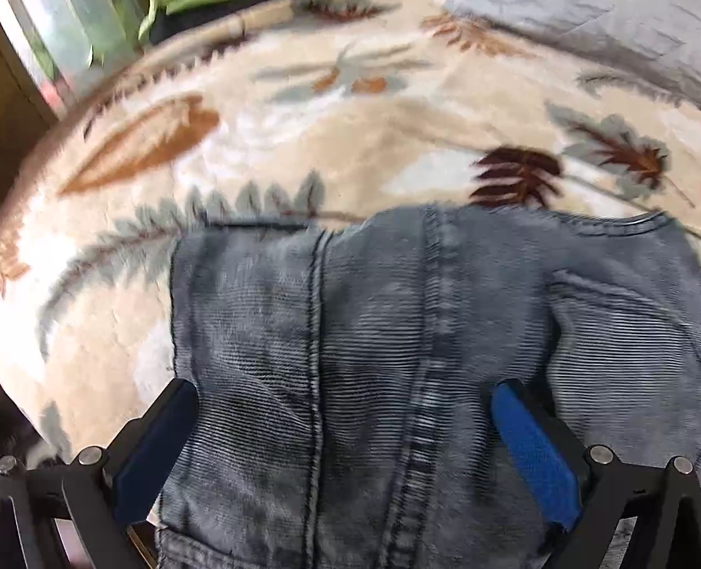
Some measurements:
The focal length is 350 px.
How much more remote from the camera is point (443,200) than point (483,297)?
A: 11.8 centimetres B: 7.3 centimetres C: 30.2 centimetres D: 18.9 centimetres
=> B
Point (224,421) vs point (316,9): is the first one nearer the camera?
A: No B: Yes
=> B
From the camera's point of view, which is nearer: point (351,567) or point (476,196)?
A: point (476,196) B: point (351,567)
=> B
Range to point (294,300)?
A: 87.4 centimetres B: 22.3 centimetres C: 11.2 centimetres D: 44.1 centimetres
=> C
Roughly how far is point (483,297) from point (351,567) in the actual scene?
A: 10.0 centimetres B: 5.1 centimetres
=> A
How far is point (316,9) away from point (294,300)?
A: 87.1 centimetres B: 23.4 centimetres C: 45.1 centimetres
=> C
